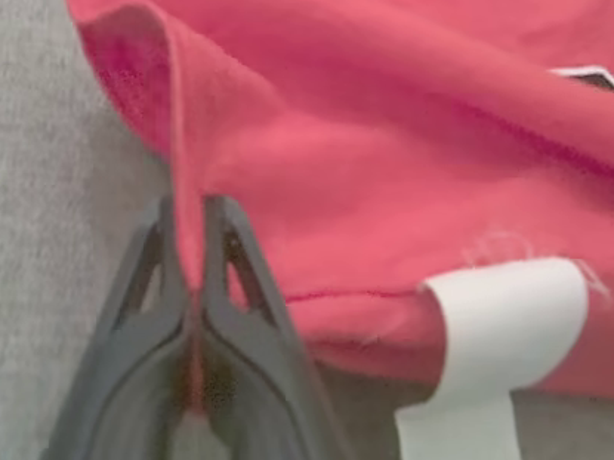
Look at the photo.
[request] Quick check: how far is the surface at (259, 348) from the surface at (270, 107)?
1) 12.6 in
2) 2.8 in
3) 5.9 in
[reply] 2
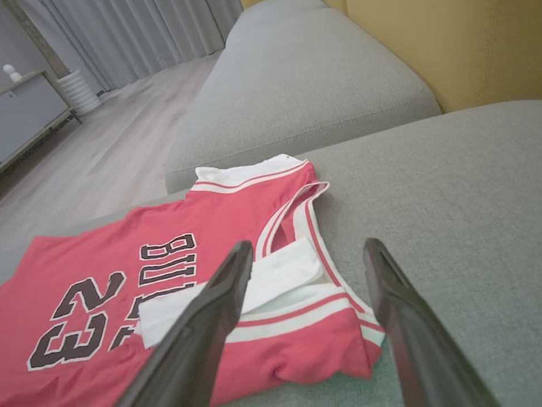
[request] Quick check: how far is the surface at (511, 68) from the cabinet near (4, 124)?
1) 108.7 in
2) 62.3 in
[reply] 1
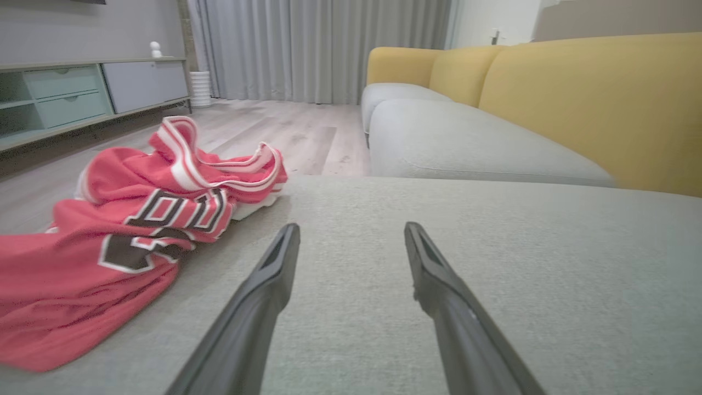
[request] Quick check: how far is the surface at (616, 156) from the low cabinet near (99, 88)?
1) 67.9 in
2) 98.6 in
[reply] 2
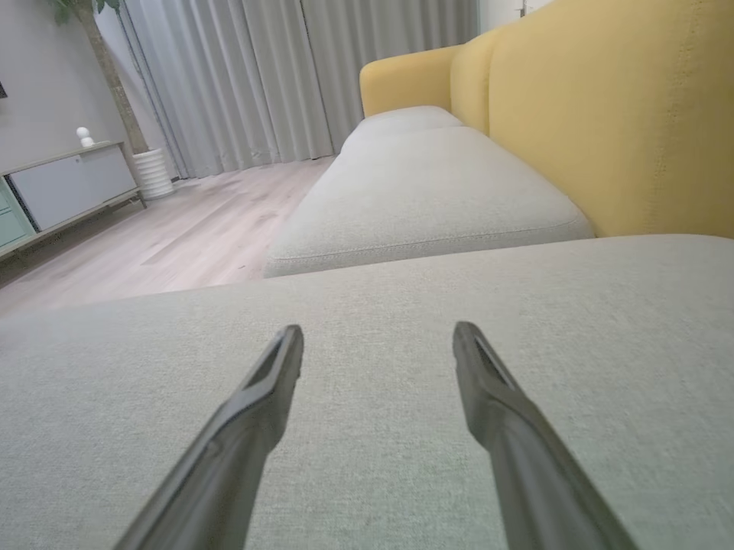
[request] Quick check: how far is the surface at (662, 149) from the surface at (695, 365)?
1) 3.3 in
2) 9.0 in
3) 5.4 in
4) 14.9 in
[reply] 4
